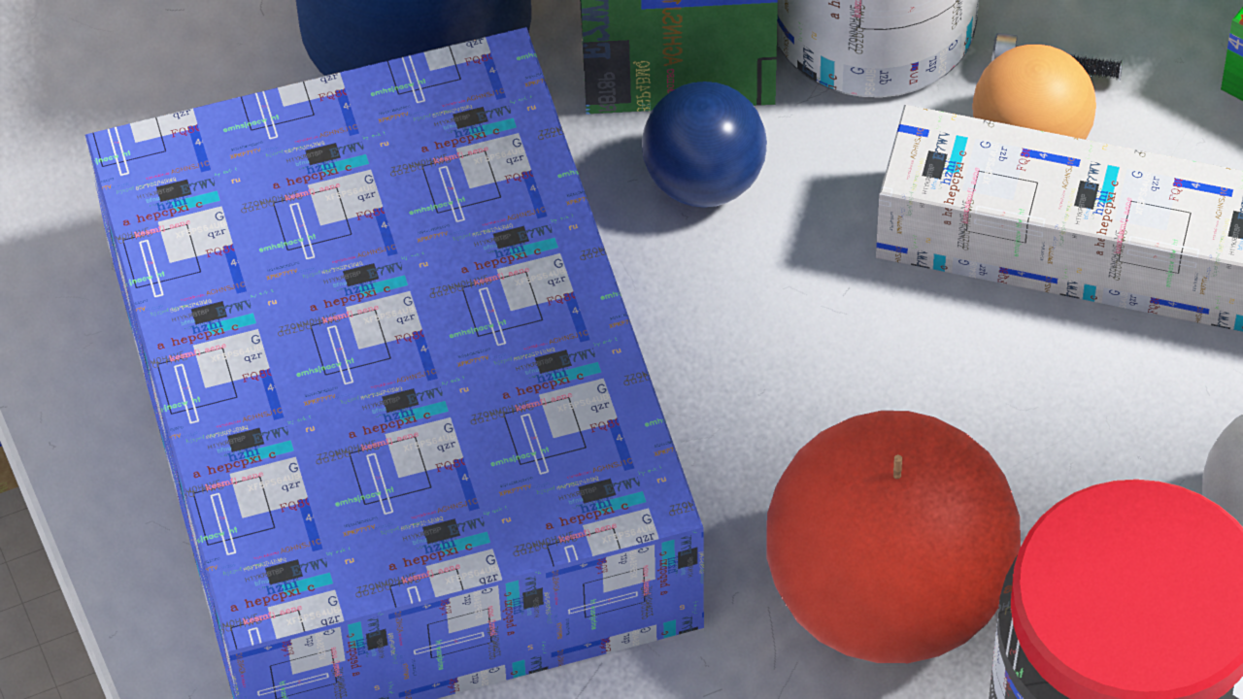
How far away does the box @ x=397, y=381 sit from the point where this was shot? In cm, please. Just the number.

138

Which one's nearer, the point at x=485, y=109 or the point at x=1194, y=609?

point at x=1194, y=609

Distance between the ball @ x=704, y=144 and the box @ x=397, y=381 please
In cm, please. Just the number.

15

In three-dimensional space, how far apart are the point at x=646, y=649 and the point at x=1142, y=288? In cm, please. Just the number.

21

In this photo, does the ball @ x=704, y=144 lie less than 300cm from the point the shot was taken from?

yep

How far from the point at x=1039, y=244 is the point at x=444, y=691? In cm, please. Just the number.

25

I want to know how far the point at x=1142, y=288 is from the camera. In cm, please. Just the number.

145

